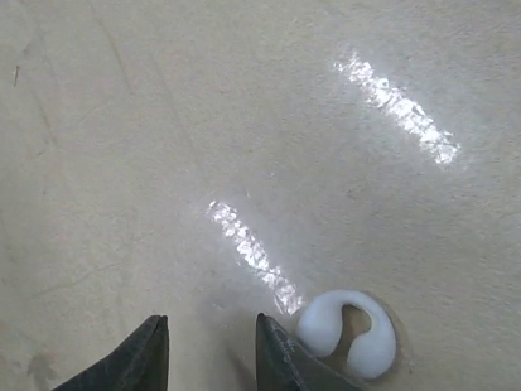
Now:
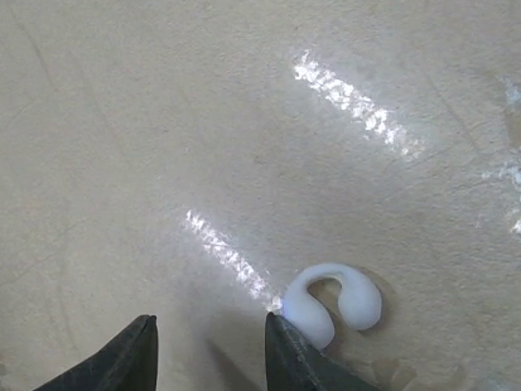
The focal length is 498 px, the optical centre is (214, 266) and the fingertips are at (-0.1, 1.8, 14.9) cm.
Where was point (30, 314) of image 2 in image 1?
[86, 322]
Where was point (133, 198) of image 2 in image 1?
[207, 217]
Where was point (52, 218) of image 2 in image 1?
[117, 226]
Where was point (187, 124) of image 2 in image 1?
[274, 146]
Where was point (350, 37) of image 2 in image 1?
[468, 74]
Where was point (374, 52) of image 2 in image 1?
[494, 93]
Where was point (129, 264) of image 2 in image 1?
[197, 285]
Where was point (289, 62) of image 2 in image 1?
[396, 94]
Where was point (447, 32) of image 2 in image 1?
out of view
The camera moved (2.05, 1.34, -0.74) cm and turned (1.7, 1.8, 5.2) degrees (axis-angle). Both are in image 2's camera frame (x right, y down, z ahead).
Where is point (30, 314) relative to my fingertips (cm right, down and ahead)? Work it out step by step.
Same point in image 1: (86, 322)
Lens distortion: small
Without the rotation = (86, 322) rotated by (-1.7, -1.8, -5.2) degrees = (75, 350)
Disparity in x = 75 - 30 = 45 px
Pixels from centre = 75 - 214 = -139 px
Depth = (focal length × move right - pixels from centre × move ahead) / disparity = (498 × 2.05 - (-139) × (-0.74)) / 45 = (1020.9 - 102.86) / 45 = 918.04 / 45 = 20.4 cm
Right of the camera = (x - centre x) × depth / focal length = (30 - 214) × 20.4 / 498 = -7.5 cm
Down from the camera = (y - centre y) × depth / focal length = (314 - 266) × 20.4 / 498 = 2.0 cm
From the fingertips = (right, down, depth) - fingertips = (-7.5, 2.0, 20.4) - (-0.1, 1.8, 14.9) = (-7.4, 0.2, 5.5) cm
Is that point where the fingertips would close? no
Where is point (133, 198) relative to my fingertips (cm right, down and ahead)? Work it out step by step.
Same point in image 1: (207, 217)
Lens distortion: small
Without the rotation = (207, 217) rotated by (-1.7, -1.8, -5.2) degrees = (188, 233)
Disparity in x = 188 - 133 = 55 px
Pixels from centre = 188 - 214 = -26 px
Depth = (focal length × move right - pixels from centre × move ahead) / disparity = (498 × 2.05 - (-26) × (-0.74)) / 55 = (1020.9 - 19.24) / 55 = 1001.66 / 55 = 18.2 cm
Right of the camera = (x - centre x) × depth / focal length = (133 - 214) × 18.2 / 498 = -3.0 cm
Down from the camera = (y - centre y) × depth / focal length = (198 - 266) × 18.2 / 498 = -2.5 cm
From the fingertips = (right, down, depth) - fingertips = (-3.0, -2.5, 18.2) - (-0.1, 1.8, 14.9) = (-2.9, -4.3, 3.3) cm
Is that point where the fingertips would close? no
